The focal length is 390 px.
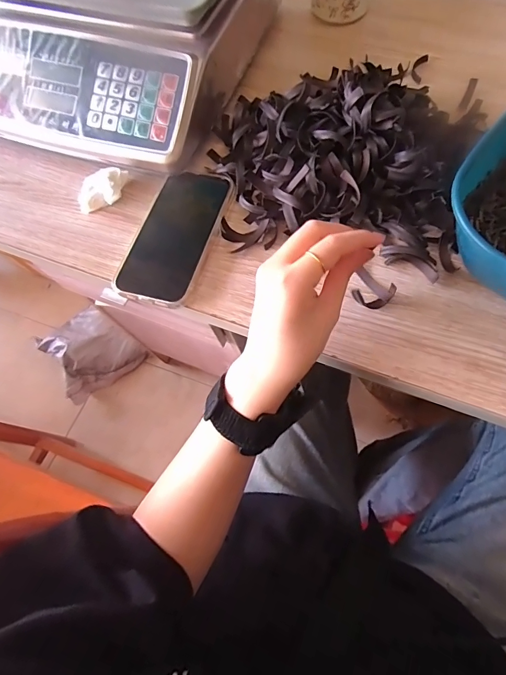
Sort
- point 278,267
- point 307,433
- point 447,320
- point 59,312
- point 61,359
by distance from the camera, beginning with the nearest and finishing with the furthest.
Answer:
point 278,267, point 447,320, point 307,433, point 61,359, point 59,312

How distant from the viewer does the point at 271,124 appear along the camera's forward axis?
36.1cm

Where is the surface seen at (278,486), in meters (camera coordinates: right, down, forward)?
(0.030, 0.154, 0.448)

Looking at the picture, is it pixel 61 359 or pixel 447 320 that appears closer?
pixel 447 320

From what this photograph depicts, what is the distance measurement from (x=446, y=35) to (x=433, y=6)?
6.6 cm

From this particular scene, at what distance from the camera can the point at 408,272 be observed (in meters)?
0.343

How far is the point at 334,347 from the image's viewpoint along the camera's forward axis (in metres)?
0.328

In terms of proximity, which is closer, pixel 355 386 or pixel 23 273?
pixel 355 386

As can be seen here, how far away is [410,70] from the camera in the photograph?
42.4cm

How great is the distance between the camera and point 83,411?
1.131m

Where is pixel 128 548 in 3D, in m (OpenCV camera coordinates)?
(-0.086, 0.146, 0.315)

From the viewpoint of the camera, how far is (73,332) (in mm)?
1111

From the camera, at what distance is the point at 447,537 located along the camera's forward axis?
438 mm

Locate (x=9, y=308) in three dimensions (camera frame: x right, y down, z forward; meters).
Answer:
(-0.752, -0.106, 1.298)

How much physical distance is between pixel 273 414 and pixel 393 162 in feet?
0.866

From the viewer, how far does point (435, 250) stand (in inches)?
13.48

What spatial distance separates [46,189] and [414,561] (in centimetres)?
54.6

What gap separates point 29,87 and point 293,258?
0.388 metres

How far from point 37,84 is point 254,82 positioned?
0.790 ft

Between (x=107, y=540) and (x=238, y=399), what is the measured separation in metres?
0.142

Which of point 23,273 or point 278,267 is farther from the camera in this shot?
point 23,273

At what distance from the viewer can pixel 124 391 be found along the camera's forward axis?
1147 millimetres

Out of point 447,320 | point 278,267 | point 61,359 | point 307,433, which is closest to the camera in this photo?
point 278,267
